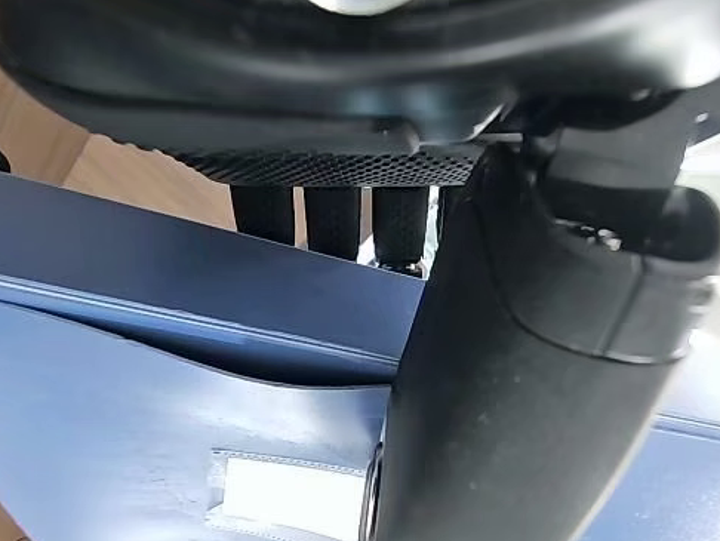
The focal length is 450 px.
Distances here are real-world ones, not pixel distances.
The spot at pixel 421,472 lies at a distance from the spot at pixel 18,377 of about 11 centimetres.
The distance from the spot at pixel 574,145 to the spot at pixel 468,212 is 2 centimetres.
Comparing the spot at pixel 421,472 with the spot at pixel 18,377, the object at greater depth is the spot at pixel 18,377.
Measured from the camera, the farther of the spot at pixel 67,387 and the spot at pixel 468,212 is the spot at pixel 67,387.
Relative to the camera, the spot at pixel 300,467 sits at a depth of 13 centimetres.
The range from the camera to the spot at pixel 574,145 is 6 centimetres.
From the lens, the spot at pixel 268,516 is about 15 centimetres away.
